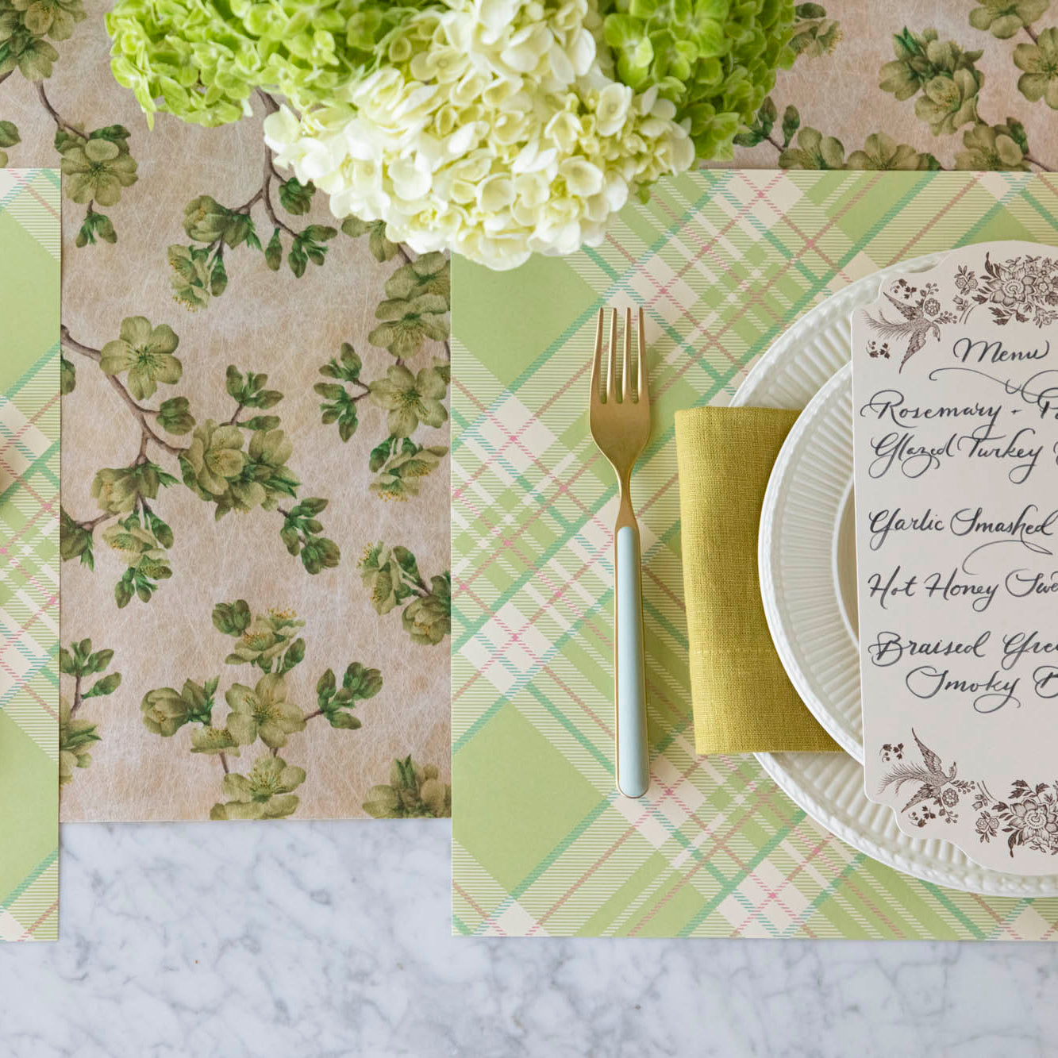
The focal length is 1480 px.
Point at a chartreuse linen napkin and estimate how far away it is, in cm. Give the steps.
Position in the image: (733, 585)
Endpoints: (717, 407), (749, 750)
Size in pixels = √((749 − 717)² + (750 − 407)²) = 344 px
Real size ≈ 13.9 cm
Distance = focal length × real size / size in pixels = 1480 × 13.9 / 344 = 59.8 cm
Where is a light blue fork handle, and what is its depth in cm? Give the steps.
Position in the image: (631, 667)
Endpoints: (626, 526), (632, 794)
Size in pixels = √((632 − 626)² + (794 − 526)²) = 268 px
Real size ≈ 11.2 cm
Distance = focal length × real size / size in pixels = 1480 × 11.2 / 268 = 61.9 cm
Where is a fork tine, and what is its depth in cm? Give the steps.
Position in the image: (642, 362)
Endpoints: (641, 305), (642, 399)
Size in pixels = √((642 − 641)² + (399 − 305)²) = 94 px
Real size ≈ 4.0 cm
Distance = focal length × real size / size in pixels = 1480 × 4.0 / 94 = 63.0 cm
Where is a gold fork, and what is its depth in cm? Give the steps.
Position in the image: (622, 453)
Endpoints: (613, 309), (635, 796)
Size in pixels = √((635 − 613)² + (796 − 309)²) = 487 px
Real size ≈ 20.4 cm
Distance = focal length × real size / size in pixels = 1480 × 20.4 / 487 = 62.0 cm
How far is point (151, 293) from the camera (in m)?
0.64
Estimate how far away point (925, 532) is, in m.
0.56
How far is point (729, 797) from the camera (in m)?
0.63
